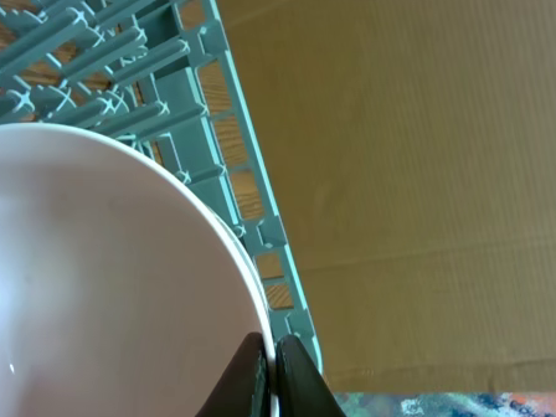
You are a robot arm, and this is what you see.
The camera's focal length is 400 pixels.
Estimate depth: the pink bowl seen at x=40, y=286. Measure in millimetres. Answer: 129 millimetres from the camera.
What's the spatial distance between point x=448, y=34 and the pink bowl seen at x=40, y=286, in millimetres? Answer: Somewhere around 500 millimetres.
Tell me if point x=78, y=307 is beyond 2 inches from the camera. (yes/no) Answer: Yes.
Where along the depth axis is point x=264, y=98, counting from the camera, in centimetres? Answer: I'd say 57.3 centimetres.
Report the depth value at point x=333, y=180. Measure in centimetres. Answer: Close to 56.5 centimetres.
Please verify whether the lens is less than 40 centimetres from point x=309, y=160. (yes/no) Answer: No.
